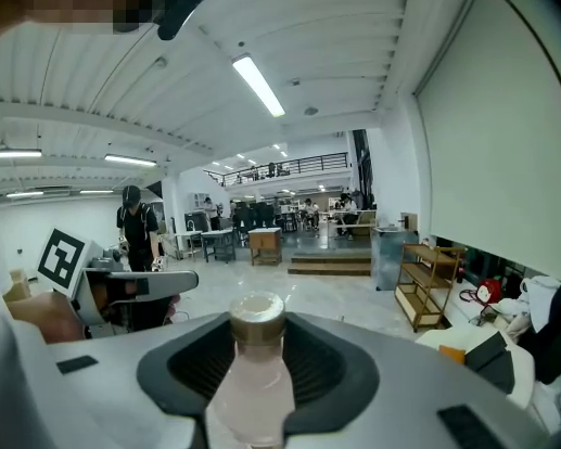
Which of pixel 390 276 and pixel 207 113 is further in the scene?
pixel 207 113

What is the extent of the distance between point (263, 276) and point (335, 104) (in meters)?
3.260

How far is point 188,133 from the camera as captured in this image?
106.09 inches

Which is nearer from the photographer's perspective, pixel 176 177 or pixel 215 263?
pixel 215 263

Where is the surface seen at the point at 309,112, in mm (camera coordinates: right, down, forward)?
(439, -1572, 2069)

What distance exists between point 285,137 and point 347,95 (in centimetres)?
140.4

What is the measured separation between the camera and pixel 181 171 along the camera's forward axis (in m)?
4.077

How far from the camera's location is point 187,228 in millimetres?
4304

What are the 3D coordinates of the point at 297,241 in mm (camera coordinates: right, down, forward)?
(448, 431, 4196)

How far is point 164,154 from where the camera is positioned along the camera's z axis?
126.58 inches

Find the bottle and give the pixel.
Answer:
(254, 381)

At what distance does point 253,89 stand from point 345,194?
10.737 feet

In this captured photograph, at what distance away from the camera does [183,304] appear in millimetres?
1867

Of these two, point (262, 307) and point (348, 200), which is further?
point (348, 200)

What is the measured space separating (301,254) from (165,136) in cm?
348.1

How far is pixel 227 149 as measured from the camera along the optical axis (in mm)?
3587

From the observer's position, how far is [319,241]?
400.6cm

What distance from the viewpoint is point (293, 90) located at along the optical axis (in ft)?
6.639
